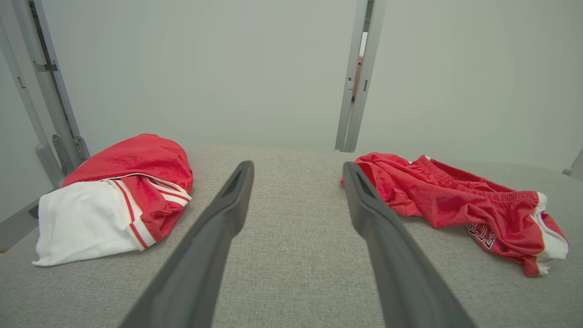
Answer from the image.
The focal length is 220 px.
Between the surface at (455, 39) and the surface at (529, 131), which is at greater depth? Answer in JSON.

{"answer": "surface at (529, 131)"}

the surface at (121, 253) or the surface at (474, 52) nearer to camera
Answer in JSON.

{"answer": "surface at (121, 253)"}

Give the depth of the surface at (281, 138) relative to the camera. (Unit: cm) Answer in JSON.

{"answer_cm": 83}

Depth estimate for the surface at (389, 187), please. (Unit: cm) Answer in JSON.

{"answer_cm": 32}

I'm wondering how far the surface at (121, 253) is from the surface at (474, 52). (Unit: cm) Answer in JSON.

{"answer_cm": 99}

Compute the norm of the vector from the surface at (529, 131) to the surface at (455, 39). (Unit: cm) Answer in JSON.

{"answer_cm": 48}

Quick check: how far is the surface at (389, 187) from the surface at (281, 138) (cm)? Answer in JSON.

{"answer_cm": 55}

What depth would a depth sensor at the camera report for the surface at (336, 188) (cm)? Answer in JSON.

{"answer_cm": 37}

